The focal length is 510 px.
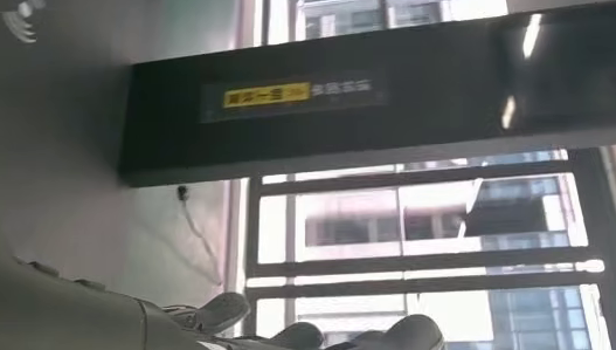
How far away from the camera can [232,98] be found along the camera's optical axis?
577mm

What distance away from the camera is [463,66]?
0.53 metres

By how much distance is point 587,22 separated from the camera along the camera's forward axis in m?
0.52

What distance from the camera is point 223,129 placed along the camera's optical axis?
562mm

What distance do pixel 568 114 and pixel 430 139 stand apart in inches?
5.21

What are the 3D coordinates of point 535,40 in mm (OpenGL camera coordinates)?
(233, 137, -523)

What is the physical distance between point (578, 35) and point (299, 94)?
0.29 m

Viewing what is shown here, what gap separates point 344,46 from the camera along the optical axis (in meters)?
0.57

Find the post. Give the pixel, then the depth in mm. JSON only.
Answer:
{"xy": [421, 96], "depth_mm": 524}

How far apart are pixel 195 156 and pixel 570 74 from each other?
0.40 m

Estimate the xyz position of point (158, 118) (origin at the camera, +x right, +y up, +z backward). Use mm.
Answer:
(-175, 65, -592)

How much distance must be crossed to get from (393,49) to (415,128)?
99 millimetres

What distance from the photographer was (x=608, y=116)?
480mm

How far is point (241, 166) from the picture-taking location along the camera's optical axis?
544 mm

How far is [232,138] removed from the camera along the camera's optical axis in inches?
21.83
